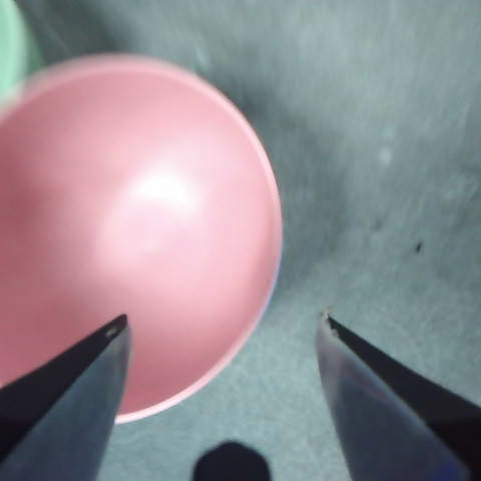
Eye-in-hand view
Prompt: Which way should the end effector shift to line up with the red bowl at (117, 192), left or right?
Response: left

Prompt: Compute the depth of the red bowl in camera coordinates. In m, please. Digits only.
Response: 0.249

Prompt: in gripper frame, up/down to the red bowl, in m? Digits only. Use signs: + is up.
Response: +0.006

